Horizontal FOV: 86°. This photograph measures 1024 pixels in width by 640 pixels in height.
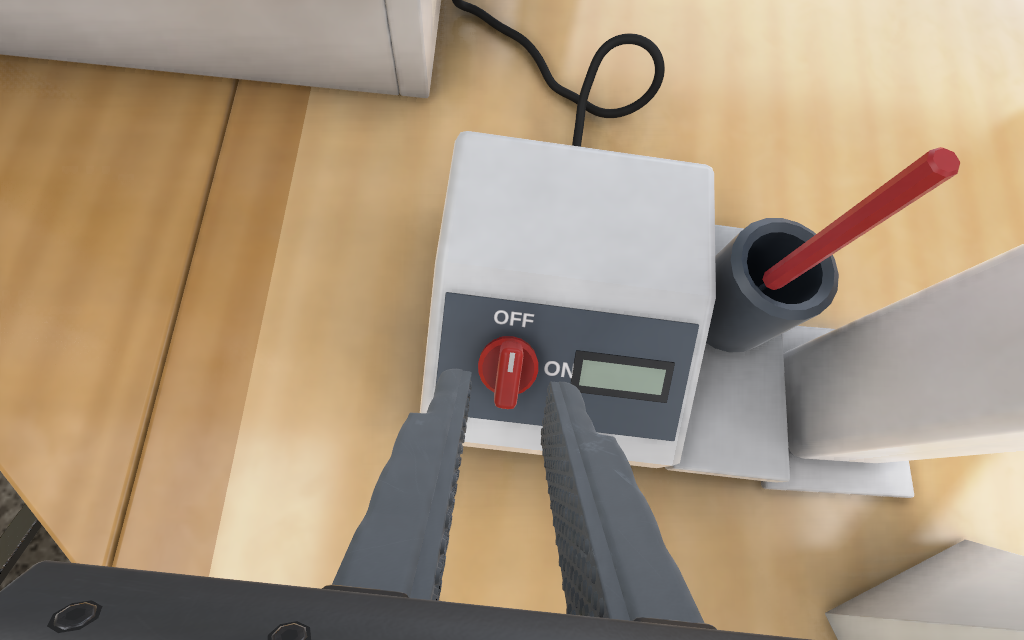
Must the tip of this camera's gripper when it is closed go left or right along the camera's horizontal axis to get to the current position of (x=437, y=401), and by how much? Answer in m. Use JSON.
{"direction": "left", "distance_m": 0.021}

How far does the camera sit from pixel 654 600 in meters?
0.09

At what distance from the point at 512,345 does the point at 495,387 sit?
0.02 meters

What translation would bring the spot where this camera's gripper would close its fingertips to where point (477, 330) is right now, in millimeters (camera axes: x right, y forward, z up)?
(-14, 51, 27)

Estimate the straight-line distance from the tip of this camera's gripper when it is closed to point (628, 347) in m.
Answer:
0.08

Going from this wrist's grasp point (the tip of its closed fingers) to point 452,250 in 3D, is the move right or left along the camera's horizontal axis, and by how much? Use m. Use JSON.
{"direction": "left", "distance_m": 0.025}

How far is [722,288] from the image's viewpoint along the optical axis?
27.4 cm

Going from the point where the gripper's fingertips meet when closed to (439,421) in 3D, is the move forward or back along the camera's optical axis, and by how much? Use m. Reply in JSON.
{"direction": "back", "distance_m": 0.053}

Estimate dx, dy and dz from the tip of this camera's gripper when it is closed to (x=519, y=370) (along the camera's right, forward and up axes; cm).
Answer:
(0.5, 3.0, 1.1)

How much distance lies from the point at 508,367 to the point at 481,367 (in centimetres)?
2.2

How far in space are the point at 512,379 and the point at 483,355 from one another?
23 mm

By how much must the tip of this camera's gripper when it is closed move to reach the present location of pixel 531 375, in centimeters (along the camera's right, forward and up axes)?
(1.1, 4.7, 0.7)

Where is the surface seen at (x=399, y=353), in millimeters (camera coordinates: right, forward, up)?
(-66, 323, -20)

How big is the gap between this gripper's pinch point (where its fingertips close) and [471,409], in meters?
0.06

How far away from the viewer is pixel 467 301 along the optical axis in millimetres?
254

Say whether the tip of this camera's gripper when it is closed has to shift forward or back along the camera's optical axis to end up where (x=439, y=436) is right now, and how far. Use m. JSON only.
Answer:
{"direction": "back", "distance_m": 0.063}

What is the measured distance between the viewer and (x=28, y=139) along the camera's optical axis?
0.35 meters

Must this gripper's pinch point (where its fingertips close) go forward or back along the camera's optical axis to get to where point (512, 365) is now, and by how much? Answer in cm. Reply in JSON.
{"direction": "forward", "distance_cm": 2.8}

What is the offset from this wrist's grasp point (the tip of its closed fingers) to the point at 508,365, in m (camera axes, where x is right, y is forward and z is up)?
(0.000, 0.028, 0.013)

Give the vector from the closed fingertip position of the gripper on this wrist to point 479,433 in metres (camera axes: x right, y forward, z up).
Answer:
(-0.014, 0.065, -0.024)
